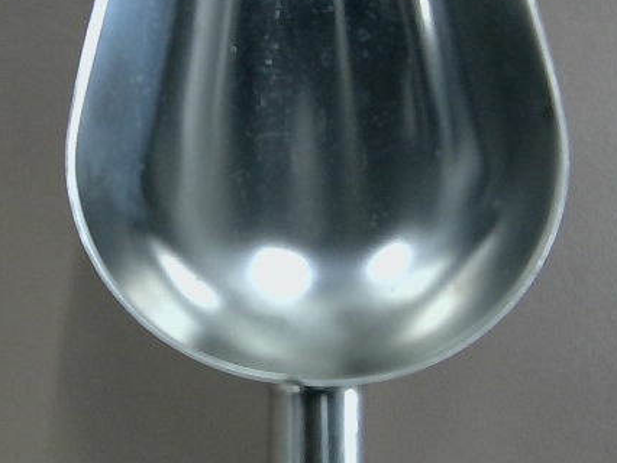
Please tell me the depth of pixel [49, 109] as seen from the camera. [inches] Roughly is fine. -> 8 in
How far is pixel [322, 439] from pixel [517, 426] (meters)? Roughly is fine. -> 0.13 m
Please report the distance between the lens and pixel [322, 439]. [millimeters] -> 115 mm
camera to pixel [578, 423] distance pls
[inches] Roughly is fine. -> 9 in
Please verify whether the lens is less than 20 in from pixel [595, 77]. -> yep
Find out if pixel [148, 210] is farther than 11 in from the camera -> nope
